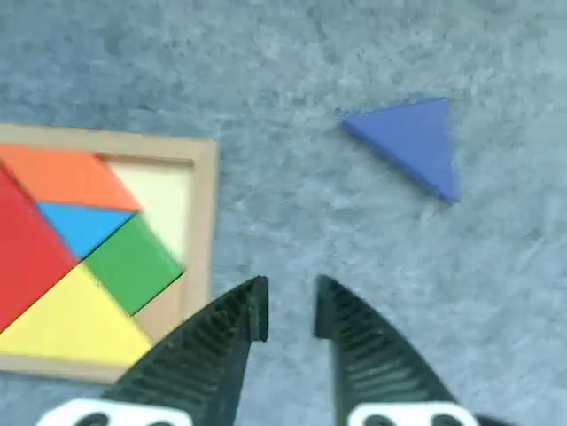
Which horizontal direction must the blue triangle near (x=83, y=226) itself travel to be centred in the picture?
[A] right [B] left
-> [A] right
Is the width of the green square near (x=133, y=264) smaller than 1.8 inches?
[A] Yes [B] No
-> [A] Yes
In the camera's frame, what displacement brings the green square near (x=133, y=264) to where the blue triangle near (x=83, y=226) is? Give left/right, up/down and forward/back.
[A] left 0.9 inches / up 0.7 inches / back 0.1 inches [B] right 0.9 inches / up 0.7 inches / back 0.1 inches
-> [A] left 0.9 inches / up 0.7 inches / back 0.1 inches
